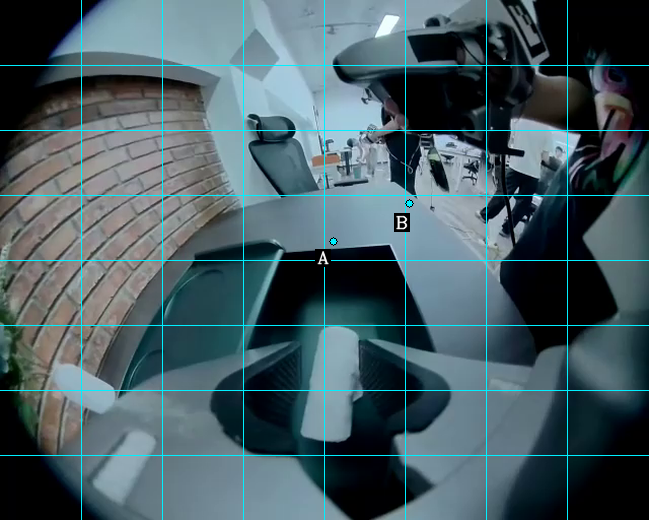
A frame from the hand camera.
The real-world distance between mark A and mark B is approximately 0.246 m.
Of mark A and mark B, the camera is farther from mark B.
